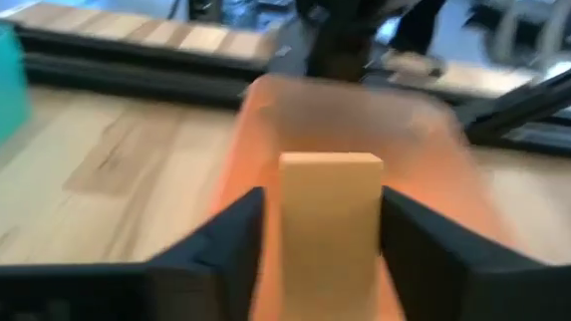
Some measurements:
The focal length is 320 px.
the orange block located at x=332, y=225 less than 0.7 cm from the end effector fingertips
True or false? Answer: False.
